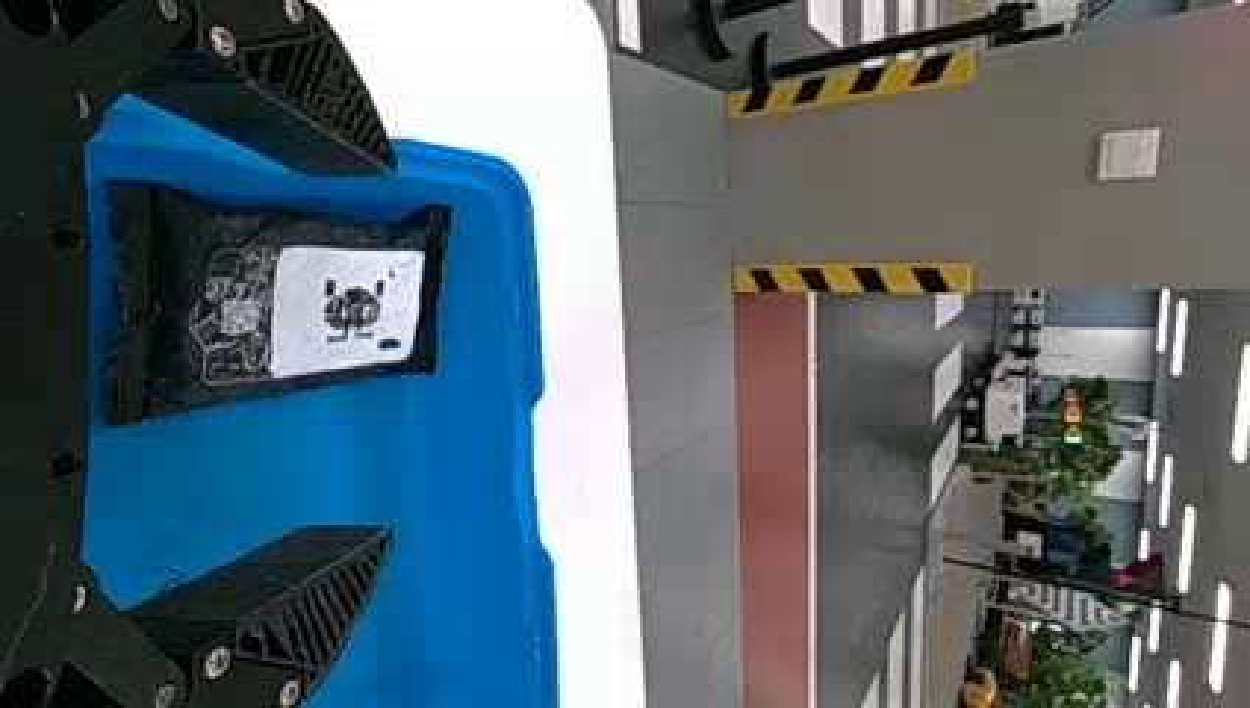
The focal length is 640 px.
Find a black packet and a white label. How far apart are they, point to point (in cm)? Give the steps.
Black packet: pixel (278, 302), depth ≈ 25.4 cm
White label: pixel (346, 290), depth ≈ 27.3 cm
Gap in the image plane ≈ 2.0 cm
Depth gap = 27.3 − 25.4 = 1.9 cm
Straight-line distance = √(gap in the image plane² + depth gap²) = √(2.0² + 1.9²) = 2.8 cm
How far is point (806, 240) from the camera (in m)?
2.216
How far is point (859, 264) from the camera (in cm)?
212.4
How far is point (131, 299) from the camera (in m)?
0.226
